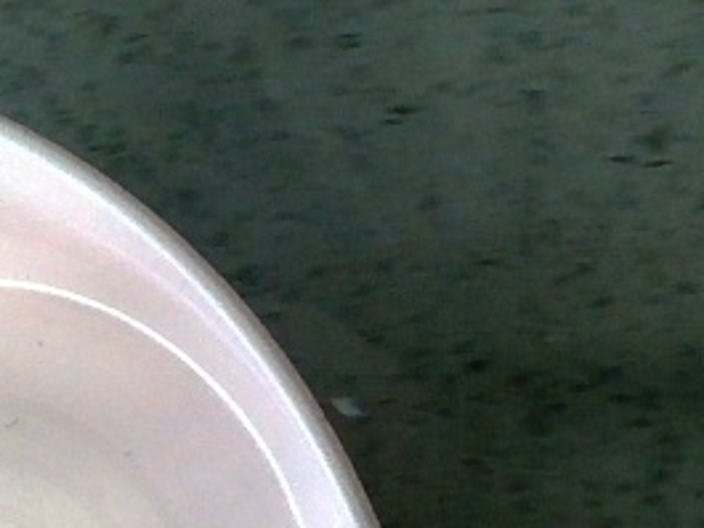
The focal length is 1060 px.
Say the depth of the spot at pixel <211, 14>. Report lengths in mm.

162 millimetres

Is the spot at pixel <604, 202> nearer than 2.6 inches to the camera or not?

no

